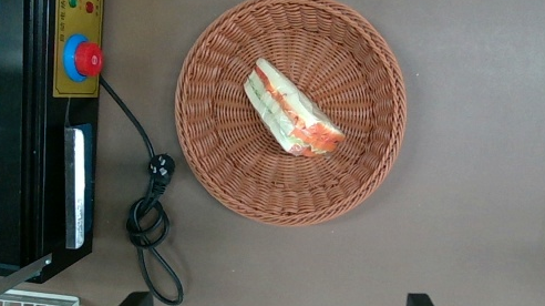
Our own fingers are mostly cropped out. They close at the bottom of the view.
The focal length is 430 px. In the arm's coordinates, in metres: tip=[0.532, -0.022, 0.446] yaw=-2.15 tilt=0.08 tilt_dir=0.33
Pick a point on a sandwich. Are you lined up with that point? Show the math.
Sandwich: at (290, 109)
Going straight down, the gripper lands at: (324, 163)
Offset right in the image ≈ -0.033 m
Offset up in the image ≈ 0.074 m
Image right, in the arm's axes = (cos(yaw), sin(yaw)) = (cos(-2.15), sin(-2.15)) = (-0.547, -0.837)
Image up, in the arm's axes = (-sin(yaw), cos(yaw)) = (0.837, -0.547)
Move = offset right × image right + offset up × image up = -0.033 × (-0.547, -0.837) + 0.074 × (0.837, -0.547) = (0.080, -0.013) m
Target = tip + move = (0.532, -0.022) + (0.080, -0.013) = (0.612, -0.035) m
Distance to move = √(0.080² + (-0.013)²) = 0.081 m
Lined up (within 0.02 m)? 0.081 ≥ 0.02, so no
